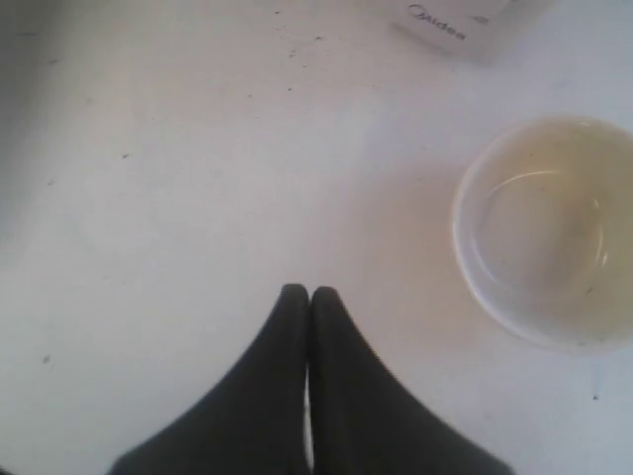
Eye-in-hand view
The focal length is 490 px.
Query: Give the depth of the surface at column 292, row 227 relative to the camera.
Result: About 12.3 inches.
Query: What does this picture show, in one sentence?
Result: A dark gripper points over a pale, speckled surface with a whitish round bowl on the right and part of a light-coloured object marked "Midea" at the top.
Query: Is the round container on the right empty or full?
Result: It looks empty
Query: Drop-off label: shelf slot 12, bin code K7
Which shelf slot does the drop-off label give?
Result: Slot 12
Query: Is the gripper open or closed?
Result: The gripper is closed, or very nearly so.
Query: What is the distance between the surface at column 219, row 202 and the surface at column 292, row 227, measured point to point?
Result: About 2.0 inches.
